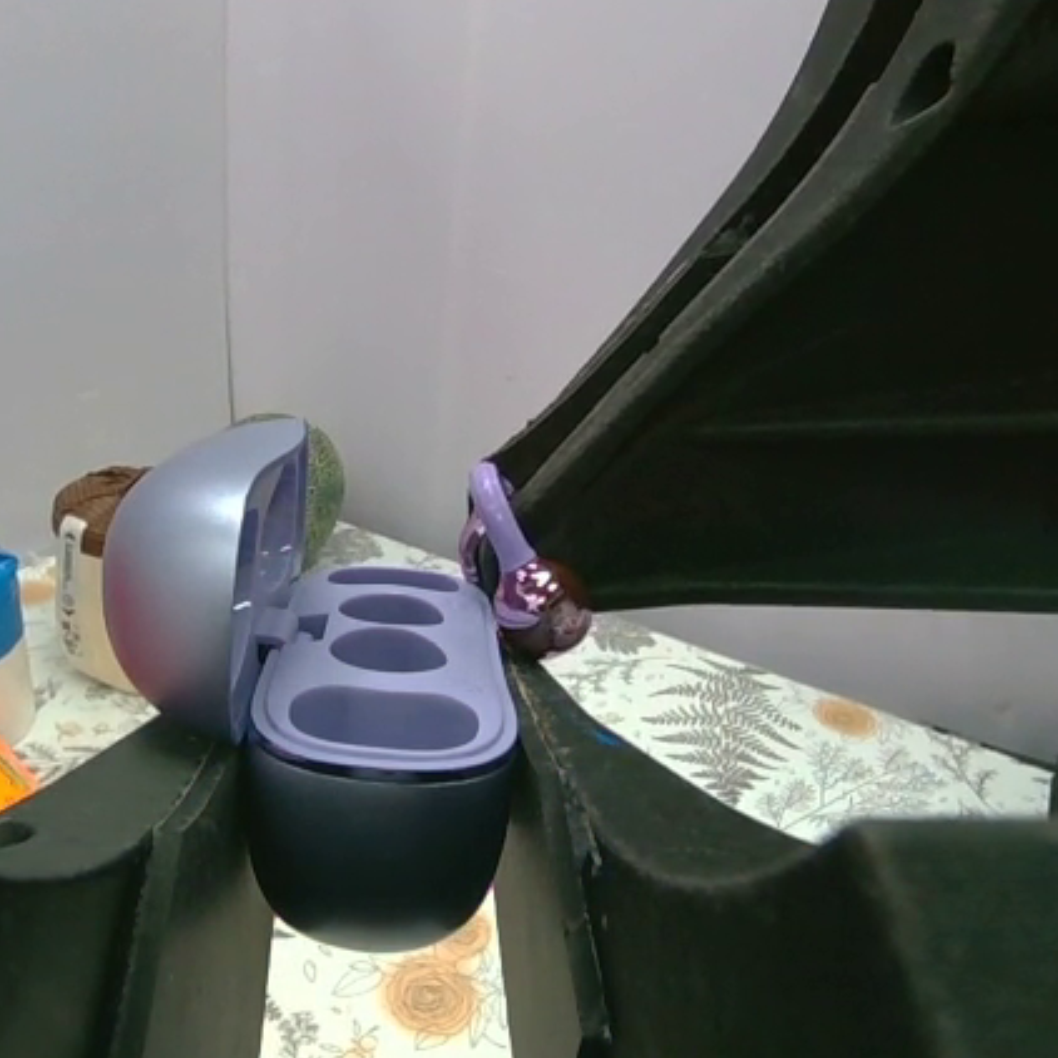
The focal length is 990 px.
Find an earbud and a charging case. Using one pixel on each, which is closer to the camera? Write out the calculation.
Earbud: at (542, 612), depth ≈ 13.0 cm
Charging case: at (357, 688), depth ≈ 10.0 cm
Depths: 10.0 < 13.0
Closer: charging case
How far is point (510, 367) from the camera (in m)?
0.79
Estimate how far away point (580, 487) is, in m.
0.13
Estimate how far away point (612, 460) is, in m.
0.13
